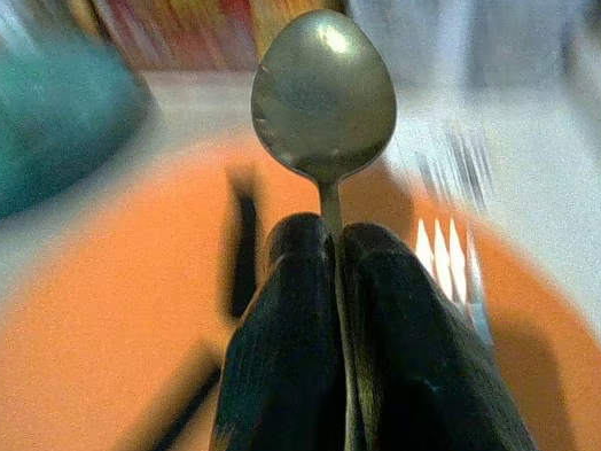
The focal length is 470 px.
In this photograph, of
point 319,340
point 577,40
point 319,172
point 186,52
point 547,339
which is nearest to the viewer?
point 319,340

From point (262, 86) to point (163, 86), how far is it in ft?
0.806

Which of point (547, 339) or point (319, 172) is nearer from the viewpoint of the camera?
point (319, 172)

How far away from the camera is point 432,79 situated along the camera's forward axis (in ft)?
0.933

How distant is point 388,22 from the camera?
269 mm

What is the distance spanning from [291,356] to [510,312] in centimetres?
13.2

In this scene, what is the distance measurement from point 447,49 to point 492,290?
161mm

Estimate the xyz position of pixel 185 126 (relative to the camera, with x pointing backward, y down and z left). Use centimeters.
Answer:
(-31.8, -6.8, 7.9)

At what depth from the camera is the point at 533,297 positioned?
173 mm

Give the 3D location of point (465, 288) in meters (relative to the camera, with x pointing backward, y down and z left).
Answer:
(-0.177, 0.024, -0.062)

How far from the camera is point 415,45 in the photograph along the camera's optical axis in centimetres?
27.3

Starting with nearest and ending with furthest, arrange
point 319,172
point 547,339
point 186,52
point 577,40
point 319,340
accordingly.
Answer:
point 319,340 < point 319,172 < point 547,339 < point 577,40 < point 186,52

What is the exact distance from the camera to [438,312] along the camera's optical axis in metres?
0.065

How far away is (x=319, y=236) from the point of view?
0.090m

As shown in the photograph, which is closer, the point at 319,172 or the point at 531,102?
the point at 319,172

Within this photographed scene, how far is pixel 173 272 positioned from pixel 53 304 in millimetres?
50

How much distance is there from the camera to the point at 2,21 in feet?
1.168

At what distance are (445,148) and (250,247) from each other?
0.137 metres

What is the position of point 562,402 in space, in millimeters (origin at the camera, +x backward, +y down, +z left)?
(-143, 53, -79)

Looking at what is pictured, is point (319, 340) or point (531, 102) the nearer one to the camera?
point (319, 340)

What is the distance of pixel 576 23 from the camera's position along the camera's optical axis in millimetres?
250

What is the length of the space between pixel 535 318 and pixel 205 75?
26.7cm

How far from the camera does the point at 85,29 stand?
0.364m
